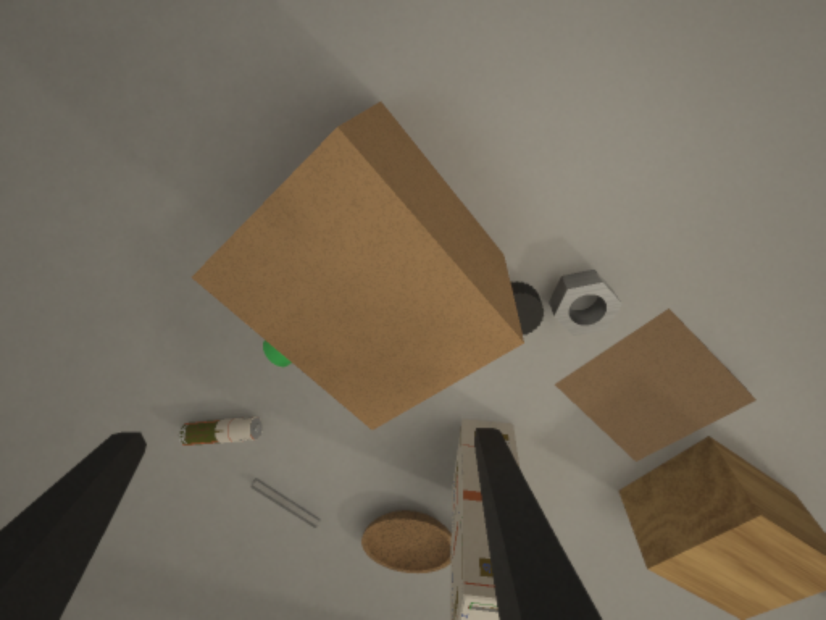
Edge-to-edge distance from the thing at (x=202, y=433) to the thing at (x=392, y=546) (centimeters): 10.3 cm
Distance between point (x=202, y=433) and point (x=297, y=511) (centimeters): 9.7 cm
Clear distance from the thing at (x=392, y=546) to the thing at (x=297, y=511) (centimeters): 3.4 cm
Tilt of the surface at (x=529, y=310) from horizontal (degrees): 0 degrees
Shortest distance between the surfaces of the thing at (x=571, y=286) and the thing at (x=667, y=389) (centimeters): 2.0 cm
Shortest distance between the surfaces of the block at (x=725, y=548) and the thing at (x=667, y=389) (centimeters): 2.1 cm
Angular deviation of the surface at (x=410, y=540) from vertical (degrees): 90 degrees
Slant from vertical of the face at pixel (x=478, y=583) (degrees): 0 degrees
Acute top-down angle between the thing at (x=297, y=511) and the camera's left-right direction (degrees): 46 degrees
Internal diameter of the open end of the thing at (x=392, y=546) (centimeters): 6.2 cm
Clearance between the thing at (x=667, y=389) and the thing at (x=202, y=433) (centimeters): 18.0 cm
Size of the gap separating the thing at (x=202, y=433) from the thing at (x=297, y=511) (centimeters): 4.7 cm
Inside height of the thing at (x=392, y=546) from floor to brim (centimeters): 1.1 cm
